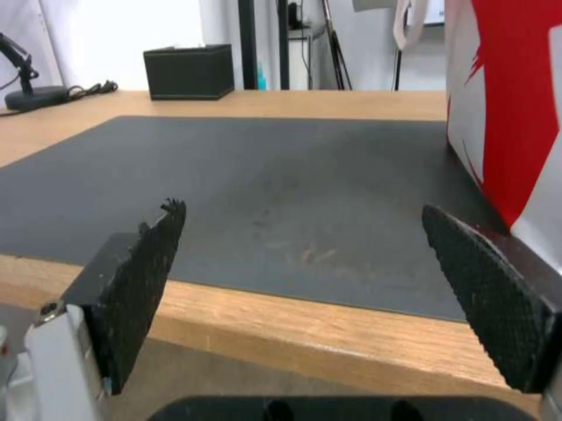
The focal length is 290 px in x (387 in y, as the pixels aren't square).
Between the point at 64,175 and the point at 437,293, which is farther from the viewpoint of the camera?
the point at 64,175

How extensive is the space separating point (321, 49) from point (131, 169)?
2.479 m

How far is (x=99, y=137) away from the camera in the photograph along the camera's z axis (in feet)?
1.787

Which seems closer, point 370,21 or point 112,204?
point 112,204

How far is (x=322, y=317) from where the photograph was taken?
0.682ft

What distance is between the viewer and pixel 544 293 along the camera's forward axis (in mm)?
72

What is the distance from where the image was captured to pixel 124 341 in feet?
0.255

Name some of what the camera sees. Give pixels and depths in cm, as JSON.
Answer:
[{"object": "mat", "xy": [281, 175], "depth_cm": 37.9}, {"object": "bag", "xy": [509, 88], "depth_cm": 20.9}]

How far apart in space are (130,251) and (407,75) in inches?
120.18

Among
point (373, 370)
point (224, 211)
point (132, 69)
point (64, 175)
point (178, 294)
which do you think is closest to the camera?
point (373, 370)

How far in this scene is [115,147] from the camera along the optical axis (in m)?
0.494

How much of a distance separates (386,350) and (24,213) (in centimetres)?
41.2

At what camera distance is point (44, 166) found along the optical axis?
445mm

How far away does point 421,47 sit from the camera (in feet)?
8.436

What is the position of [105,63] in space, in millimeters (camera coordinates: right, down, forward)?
(-572, -351, 916)

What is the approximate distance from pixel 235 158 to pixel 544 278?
1.269 ft

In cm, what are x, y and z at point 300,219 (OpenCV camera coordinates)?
(1.9, 0.9, 29.9)

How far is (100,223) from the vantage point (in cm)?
31.3
